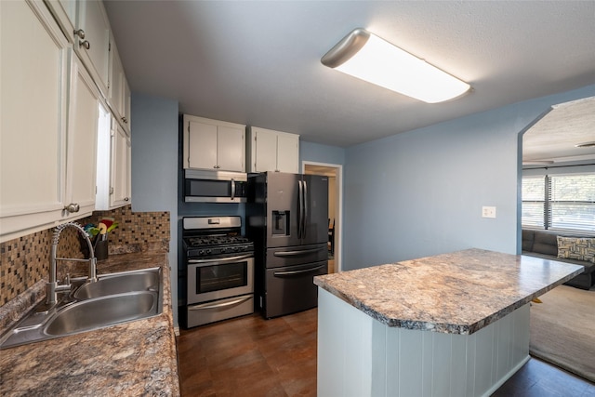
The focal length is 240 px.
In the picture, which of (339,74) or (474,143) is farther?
(474,143)

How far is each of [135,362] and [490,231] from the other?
3.02m

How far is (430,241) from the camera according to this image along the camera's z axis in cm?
301

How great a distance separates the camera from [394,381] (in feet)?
3.76

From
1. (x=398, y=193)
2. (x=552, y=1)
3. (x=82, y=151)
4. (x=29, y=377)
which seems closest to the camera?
(x=29, y=377)

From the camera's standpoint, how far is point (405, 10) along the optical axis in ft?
3.83

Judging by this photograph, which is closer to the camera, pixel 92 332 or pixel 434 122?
pixel 92 332

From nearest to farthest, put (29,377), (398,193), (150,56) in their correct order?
(29,377)
(150,56)
(398,193)

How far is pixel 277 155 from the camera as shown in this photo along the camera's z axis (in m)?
3.29

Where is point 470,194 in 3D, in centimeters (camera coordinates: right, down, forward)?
(189, -4, 265)

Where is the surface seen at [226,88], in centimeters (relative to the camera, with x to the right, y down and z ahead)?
(-60, -93, 205)

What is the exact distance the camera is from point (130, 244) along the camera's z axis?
7.36 ft

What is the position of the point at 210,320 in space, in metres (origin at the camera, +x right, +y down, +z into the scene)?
(-0.93, 1.31, 2.61)

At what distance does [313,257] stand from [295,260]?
272mm

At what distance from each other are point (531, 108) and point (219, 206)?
342 centimetres

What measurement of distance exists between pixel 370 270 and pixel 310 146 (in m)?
2.76

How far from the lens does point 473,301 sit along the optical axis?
1137 mm

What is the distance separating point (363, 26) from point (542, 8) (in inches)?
32.7

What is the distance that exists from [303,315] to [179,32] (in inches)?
114

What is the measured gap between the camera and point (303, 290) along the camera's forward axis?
300cm

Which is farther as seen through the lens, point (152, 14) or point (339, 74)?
point (339, 74)

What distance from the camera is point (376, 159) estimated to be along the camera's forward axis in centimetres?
378

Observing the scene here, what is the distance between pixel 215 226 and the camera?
10.1 feet
